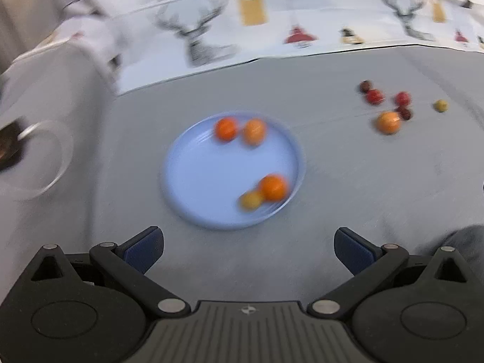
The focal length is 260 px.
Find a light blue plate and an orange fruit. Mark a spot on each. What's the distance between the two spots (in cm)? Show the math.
Light blue plate: at (202, 184), depth ≈ 37.8 cm
Orange fruit: at (388, 122), depth ≈ 40.0 cm
Gap in the image plane ≈ 32.1 cm
Depth gap = 40.0 - 37.8 = 2.2 cm
Straight-line distance = √(gap in the image plane² + depth gap²) = √(32.1² + 2.2²) = 32.2 cm
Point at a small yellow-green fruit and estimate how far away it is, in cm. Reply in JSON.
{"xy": [441, 105], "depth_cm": 43.1}
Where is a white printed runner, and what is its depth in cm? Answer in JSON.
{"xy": [294, 14], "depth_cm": 58.8}
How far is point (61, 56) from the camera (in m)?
0.359
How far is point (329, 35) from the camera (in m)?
0.593
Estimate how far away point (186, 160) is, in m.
0.399
